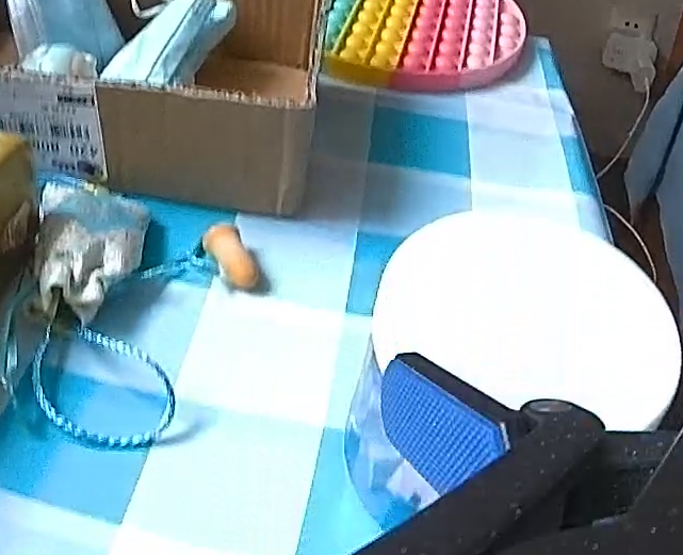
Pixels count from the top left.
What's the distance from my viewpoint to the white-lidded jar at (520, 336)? 231 mm
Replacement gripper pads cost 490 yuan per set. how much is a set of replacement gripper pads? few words 490 yuan per set
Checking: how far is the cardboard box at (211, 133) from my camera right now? 331 mm
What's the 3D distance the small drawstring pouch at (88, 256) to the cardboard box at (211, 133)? 77 mm
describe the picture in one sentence A gripper reaches over a table with a blue and white checked cloth, holding a cardboard box, a small drawstring pouch, a round white-lidded container and a rainbow bubble toy.
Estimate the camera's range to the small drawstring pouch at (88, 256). 294 mm
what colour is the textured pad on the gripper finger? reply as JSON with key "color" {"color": "blue"}
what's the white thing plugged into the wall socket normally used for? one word Charging
